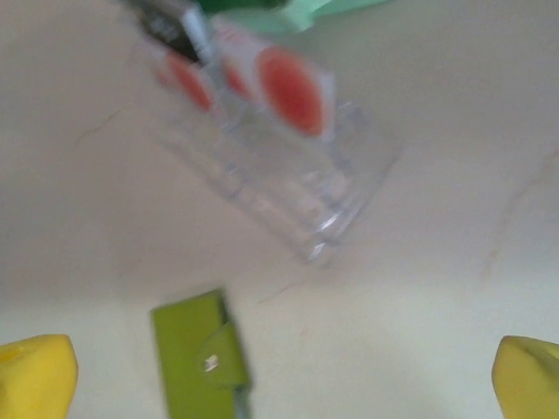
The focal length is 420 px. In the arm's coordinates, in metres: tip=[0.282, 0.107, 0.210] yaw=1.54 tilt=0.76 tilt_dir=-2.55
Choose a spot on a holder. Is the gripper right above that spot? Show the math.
Holder: at (204, 377)
Spot straight below the gripper: (435, 295)
Error right in the picture ≈ -0.174 m
Error up in the picture ≈ -0.069 m
Picture right, in the arm's axes = (cos(yaw), sin(yaw)) = (cos(1.54), sin(1.54)) = (0.031, 1.000)
Picture up, in the arm's axes = (-sin(yaw), cos(yaw)) = (-1.000, 0.031)
Move = error right * picture right + error up * picture up = -0.174 * (0.031, 1.000) + (-0.069) * (-1.000, 0.031) = (0.064, -0.176) m
Target = tip + move = (0.282, 0.107) + (0.064, -0.176) = (0.346, -0.069) m
Length of the move = sqrt(0.064^2 + (-0.176)^2) = 0.187 m
Lined up (within 0.02 m)? 0.187 >= 0.02, so no
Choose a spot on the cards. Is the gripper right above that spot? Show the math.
Cards: at (281, 93)
Spot straight below the gripper: (435, 295)
Error right in the picture ≈ -0.060 m
Error up in the picture ≈ 0.112 m
Picture right, in the arm's axes = (cos(yaw), sin(yaw)) = (cos(1.54), sin(1.54)) = (0.031, 1.000)
Picture up, in the arm's axes = (-sin(yaw), cos(yaw)) = (-1.000, 0.031)
Move = error right * picture right + error up * picture up = -0.060 * (0.031, 1.000) + 0.112 * (-1.000, 0.031) = (-0.114, -0.057) m
Target = tip + move = (0.282, 0.107) + (-0.114, -0.057) = (0.168, 0.050) m
Length of the move = sqrt((-0.114)^2 + (-0.057)^2) = 0.127 m
Lined up (within 0.02 m)? 0.127 >= 0.02, so no
